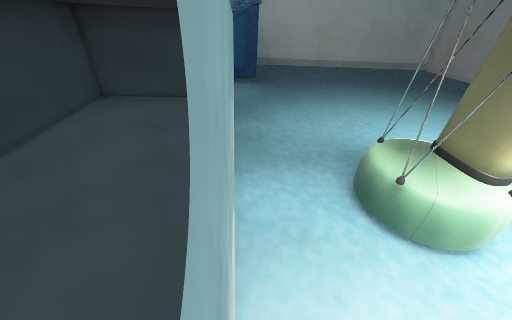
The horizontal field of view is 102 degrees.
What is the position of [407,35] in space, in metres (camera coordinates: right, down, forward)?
(2.684, -2.206, 3.683)

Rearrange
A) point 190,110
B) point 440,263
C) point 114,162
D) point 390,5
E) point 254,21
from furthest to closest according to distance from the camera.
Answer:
1. point 390,5
2. point 254,21
3. point 114,162
4. point 440,263
5. point 190,110

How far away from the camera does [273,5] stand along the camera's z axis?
3269 millimetres

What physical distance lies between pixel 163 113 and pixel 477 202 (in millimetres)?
1729

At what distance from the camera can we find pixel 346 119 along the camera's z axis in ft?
5.85

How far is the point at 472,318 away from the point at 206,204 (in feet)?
3.13

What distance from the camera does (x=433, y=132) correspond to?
1.65 meters

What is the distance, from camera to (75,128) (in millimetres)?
1292

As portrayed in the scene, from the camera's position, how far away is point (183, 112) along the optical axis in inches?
62.41

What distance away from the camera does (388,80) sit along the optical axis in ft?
10.33

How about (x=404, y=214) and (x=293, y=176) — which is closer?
(x=404, y=214)

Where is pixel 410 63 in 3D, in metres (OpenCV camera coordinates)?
(2.925, -1.827, 3.936)

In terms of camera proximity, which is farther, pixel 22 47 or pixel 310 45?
pixel 310 45

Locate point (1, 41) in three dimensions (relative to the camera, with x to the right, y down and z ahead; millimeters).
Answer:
(-1259, -586, 1029)

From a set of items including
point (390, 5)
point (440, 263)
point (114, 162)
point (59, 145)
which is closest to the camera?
point (440, 263)

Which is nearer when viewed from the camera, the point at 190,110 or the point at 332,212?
the point at 190,110

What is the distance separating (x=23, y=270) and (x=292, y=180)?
3.256ft

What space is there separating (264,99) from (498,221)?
1.80m

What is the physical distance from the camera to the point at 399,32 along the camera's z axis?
364.4cm

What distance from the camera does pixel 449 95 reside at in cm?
260.0

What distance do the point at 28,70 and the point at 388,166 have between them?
6.249ft

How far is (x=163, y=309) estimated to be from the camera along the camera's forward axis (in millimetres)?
525

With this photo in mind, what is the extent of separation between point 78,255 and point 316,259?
75.4 cm
